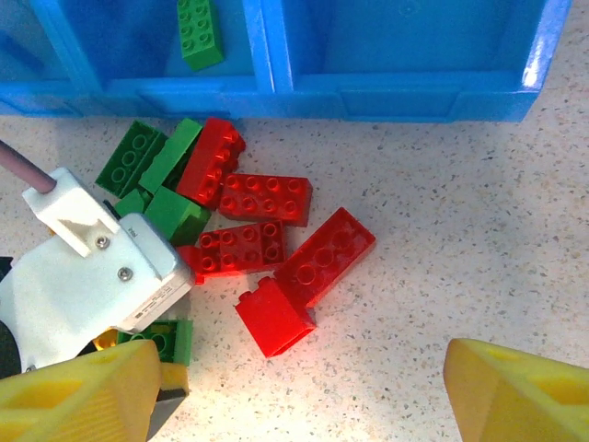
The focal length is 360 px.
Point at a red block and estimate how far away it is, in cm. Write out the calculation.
Location: (277, 322)
Opposite edges: (250, 332), (291, 301)
Size in the image = √((291 - 250)² + (332 - 301)²) = 51 px
Real size ≈ 3.2 cm
Depth = focal length × real size / size in the image = 360 × 3.2 / 51 = 22.6 cm
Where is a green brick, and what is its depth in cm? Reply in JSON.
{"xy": [180, 220], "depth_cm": 25.7}
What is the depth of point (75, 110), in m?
0.31
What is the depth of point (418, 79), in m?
0.21
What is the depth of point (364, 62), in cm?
28.6
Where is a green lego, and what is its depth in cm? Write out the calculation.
Location: (197, 14)
Opposite edges: (181, 36), (219, 30)
Size in the image = √((219 - 181)² + (36 - 30)²) = 38 px
Real size ≈ 3.3 cm
Depth = focal length × real size / size in the image = 360 × 3.3 / 38 = 31.3 cm
